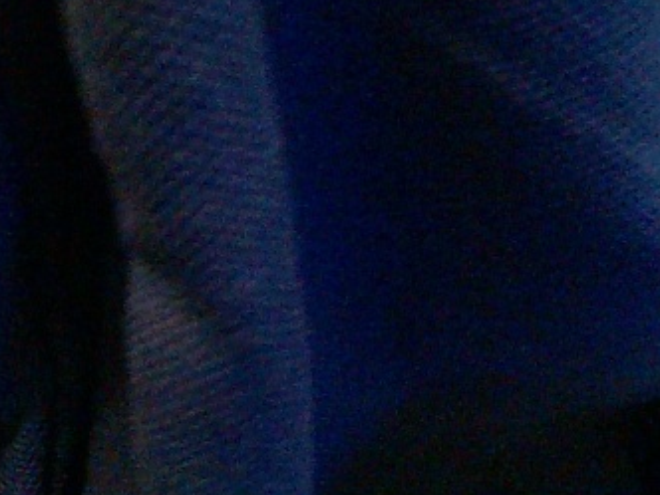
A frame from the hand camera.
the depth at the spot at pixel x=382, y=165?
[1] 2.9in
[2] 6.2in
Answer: [1]
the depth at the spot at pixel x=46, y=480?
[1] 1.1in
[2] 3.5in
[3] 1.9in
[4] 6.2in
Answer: [2]
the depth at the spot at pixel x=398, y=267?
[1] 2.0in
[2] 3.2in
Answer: [2]
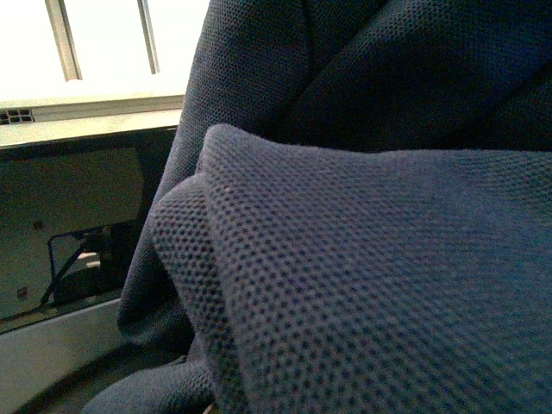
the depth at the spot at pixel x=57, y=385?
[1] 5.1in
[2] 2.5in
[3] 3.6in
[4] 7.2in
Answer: [4]
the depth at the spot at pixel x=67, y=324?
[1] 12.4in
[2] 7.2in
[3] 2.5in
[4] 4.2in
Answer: [2]
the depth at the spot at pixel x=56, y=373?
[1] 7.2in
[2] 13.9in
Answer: [1]
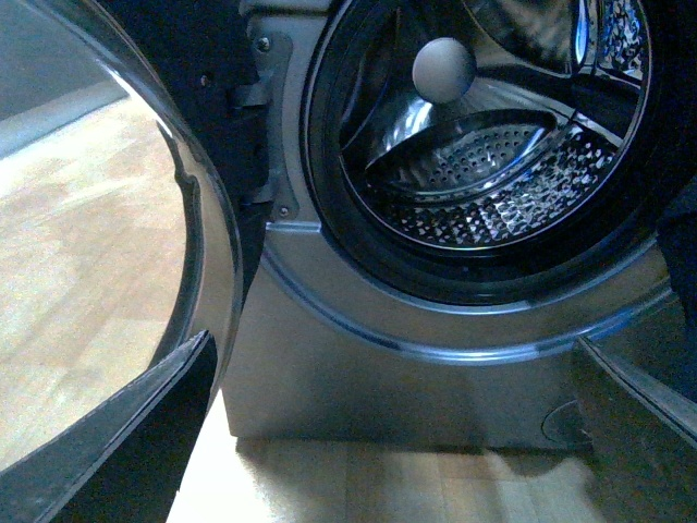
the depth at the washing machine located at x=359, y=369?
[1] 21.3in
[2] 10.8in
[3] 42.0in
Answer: [1]
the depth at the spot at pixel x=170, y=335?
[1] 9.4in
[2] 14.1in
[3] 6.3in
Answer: [2]
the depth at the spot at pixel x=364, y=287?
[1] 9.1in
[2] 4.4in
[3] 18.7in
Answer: [3]
